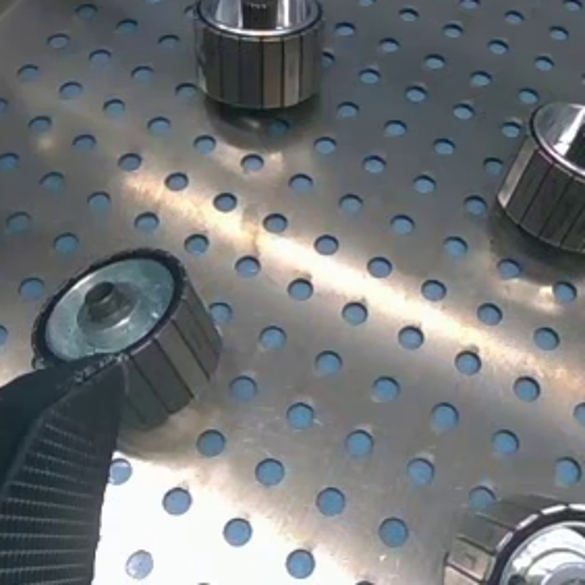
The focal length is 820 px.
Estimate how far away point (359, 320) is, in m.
0.22
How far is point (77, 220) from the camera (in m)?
0.23
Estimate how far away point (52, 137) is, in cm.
24.6
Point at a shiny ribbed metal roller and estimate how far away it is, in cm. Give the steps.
Location: (258, 28)
Edge pixels: (198, 45), (320, 45)
Apparent span = 320 - 198 = 122 px
True span ≈ 3.7 cm
Depth = focal length · true span / apparent span = 820 · 3.7 / 122 = 24.9 cm
